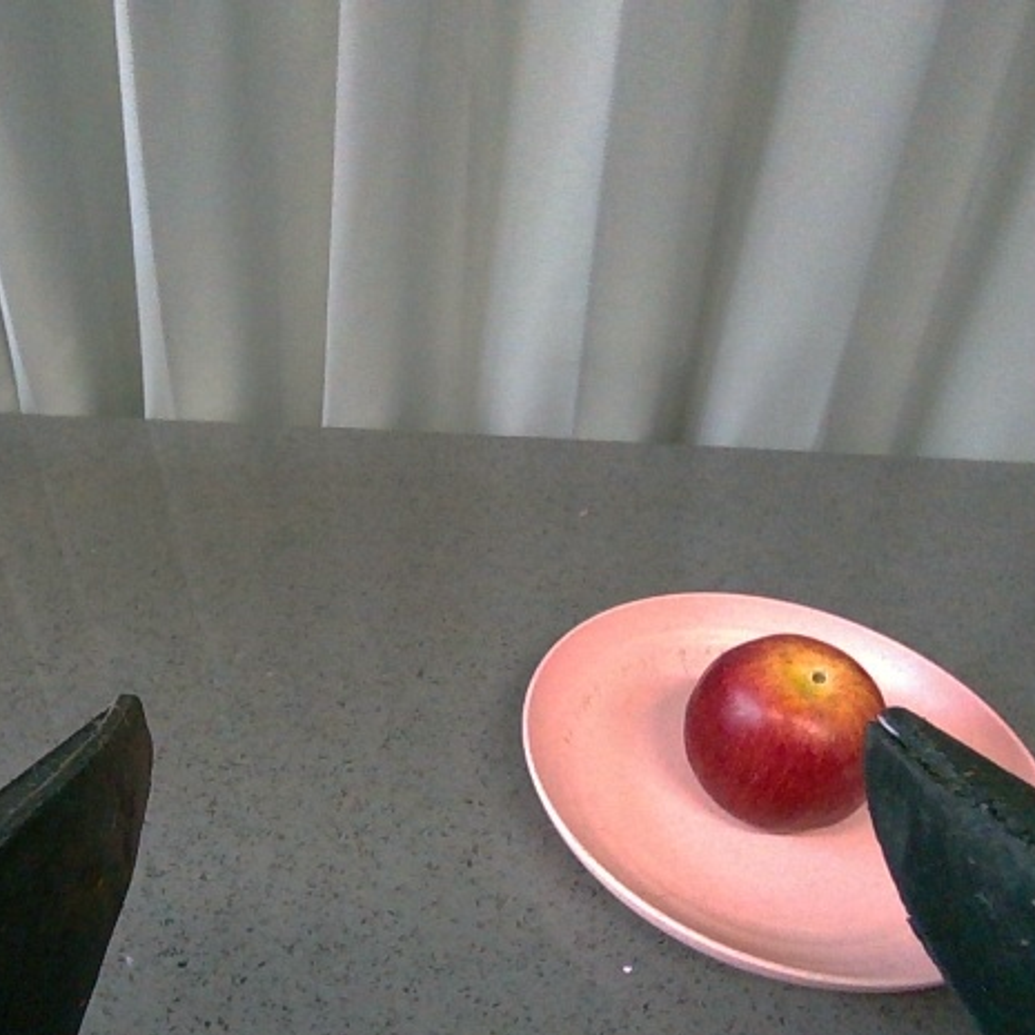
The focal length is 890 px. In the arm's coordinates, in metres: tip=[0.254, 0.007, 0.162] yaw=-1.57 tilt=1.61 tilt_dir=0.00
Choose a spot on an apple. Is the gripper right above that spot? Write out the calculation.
Apple: pixel (780, 726)
Going straight down, the gripper lands: below the image
Offset right in the image ≈ 0.139 m
Offset up in the image ≈ 0.195 m
Image right, in the arm's axes = (cos(yaw), sin(yaw)) = (cos(-1.57), sin(-1.57)) = (0.001, -1.000)
Image up, in the arm's axes = (-sin(yaw), cos(yaw)) = (1.000, 0.001)
Move = offset right · image right + offset up · image up = 0.139 · (0.001, -1.000) + 0.195 · (1.000, 0.001) = (0.195, -0.139) m
Target = tip + move = (0.254, 0.007) + (0.195, -0.139) = (0.449, -0.132) m
Length of the move = √(0.195² + (-0.139)²) = 0.239 m
Lined up (within 0.02 m)? 0.239 ≥ 0.02, so no
